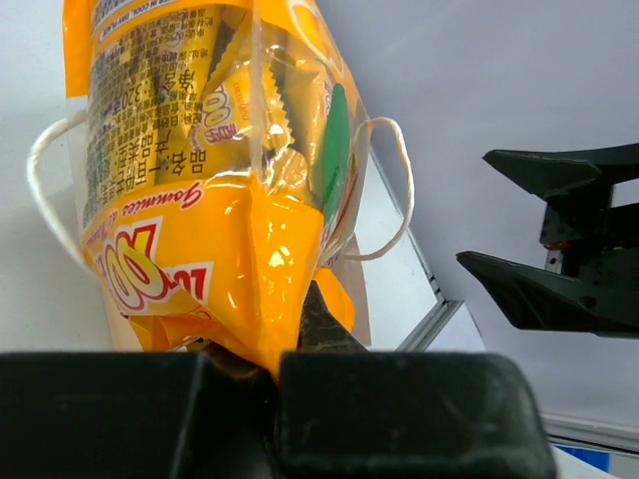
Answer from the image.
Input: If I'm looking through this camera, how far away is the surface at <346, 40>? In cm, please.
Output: About 71.9 cm.
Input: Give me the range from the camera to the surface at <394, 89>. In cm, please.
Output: About 70.6 cm.
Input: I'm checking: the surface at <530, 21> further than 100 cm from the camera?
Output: No.
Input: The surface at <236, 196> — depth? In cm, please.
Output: 8.9 cm from the camera.
